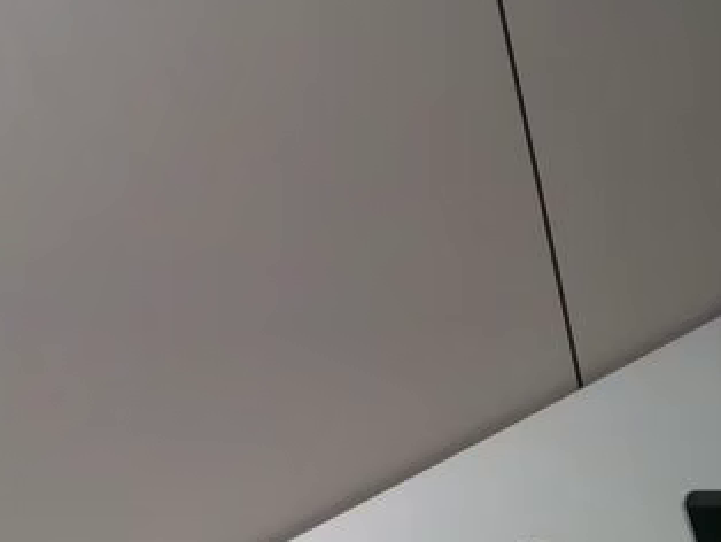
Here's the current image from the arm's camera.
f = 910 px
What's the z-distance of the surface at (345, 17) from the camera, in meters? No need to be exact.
0.56 m
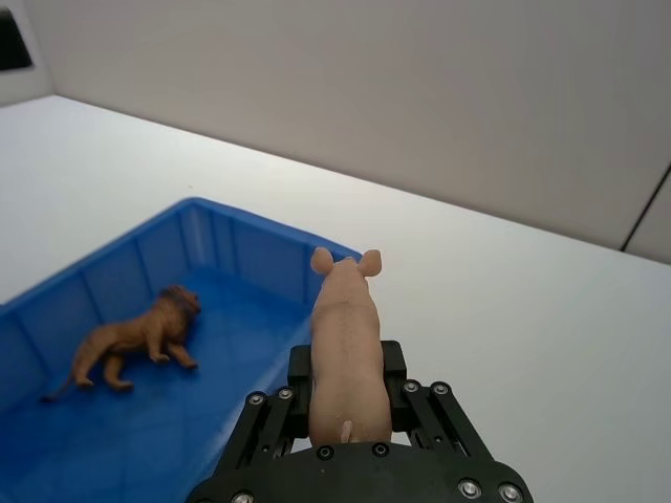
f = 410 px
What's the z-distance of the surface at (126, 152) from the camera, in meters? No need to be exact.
0.60 m
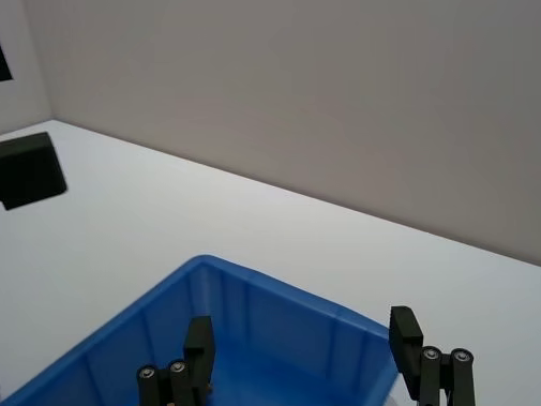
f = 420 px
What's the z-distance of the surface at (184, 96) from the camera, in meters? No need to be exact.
0.63 m
